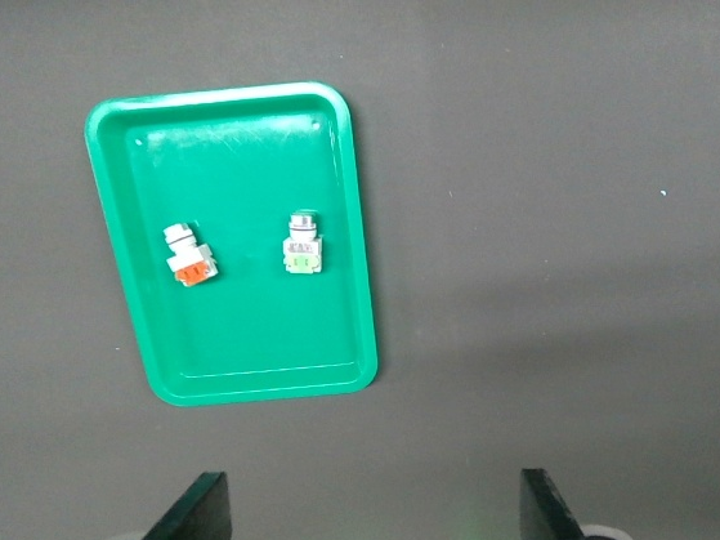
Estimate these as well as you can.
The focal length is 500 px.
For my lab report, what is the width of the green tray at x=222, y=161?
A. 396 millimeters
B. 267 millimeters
B.

